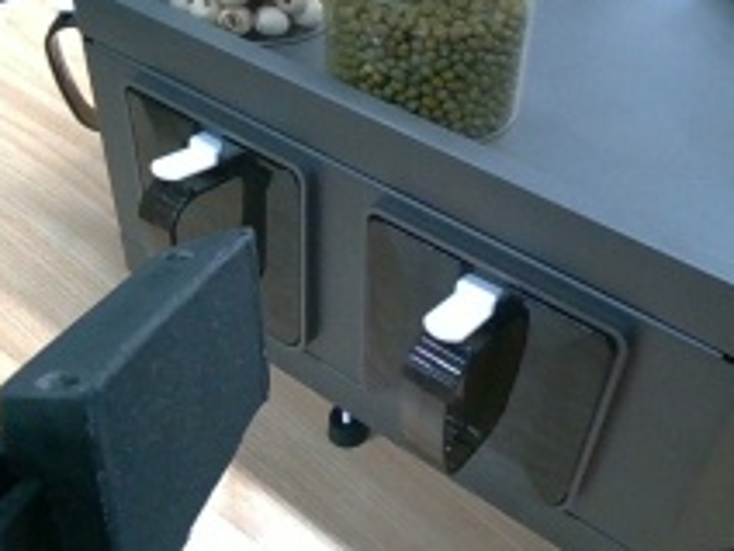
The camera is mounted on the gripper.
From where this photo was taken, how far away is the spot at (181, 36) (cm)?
Roughly 24.4 centimetres.
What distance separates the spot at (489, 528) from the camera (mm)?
Roughly 281 millimetres.
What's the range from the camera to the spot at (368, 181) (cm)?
Roughly 22.1 centimetres.
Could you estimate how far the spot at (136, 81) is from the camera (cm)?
Roughly 26.7 centimetres.
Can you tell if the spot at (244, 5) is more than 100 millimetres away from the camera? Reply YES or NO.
YES.
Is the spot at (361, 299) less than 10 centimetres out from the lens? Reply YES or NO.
NO.
